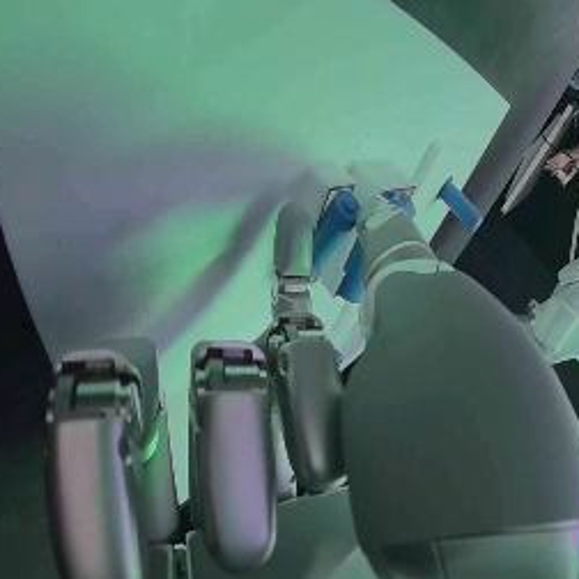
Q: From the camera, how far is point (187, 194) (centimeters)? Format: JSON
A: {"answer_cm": 9.9}
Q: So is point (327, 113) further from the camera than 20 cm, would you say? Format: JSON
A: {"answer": false}
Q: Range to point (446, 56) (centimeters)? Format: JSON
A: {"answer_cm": 13.8}
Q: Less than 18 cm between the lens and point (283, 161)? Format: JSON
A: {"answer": true}
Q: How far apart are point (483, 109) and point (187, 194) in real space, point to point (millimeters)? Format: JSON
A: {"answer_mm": 245}
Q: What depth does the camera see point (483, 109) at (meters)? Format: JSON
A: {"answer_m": 0.212}
